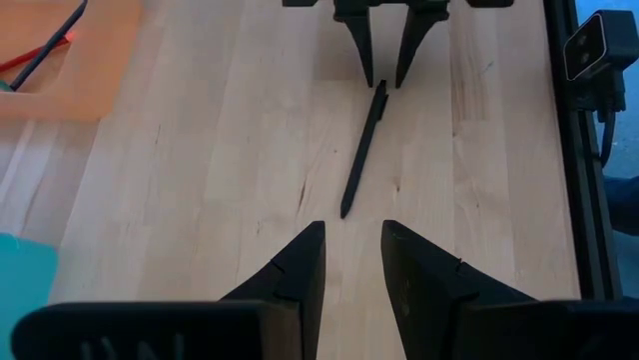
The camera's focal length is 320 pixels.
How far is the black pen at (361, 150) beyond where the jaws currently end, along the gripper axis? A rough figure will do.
20 cm

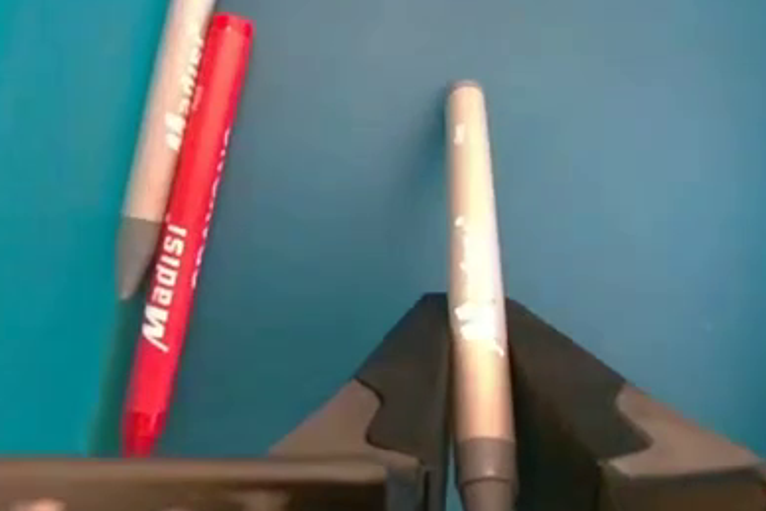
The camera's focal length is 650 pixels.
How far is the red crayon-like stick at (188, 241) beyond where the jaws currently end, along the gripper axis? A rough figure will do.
2 cm

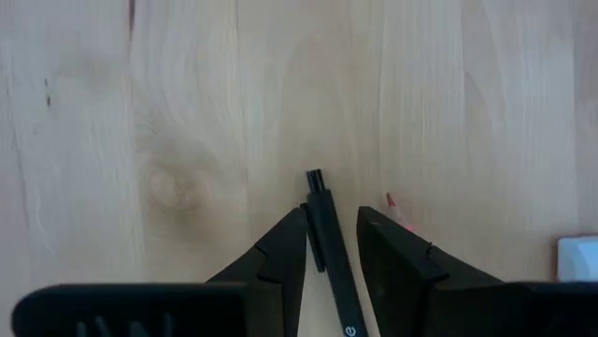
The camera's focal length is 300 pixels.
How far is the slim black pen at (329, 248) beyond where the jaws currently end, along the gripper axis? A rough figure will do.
1 cm

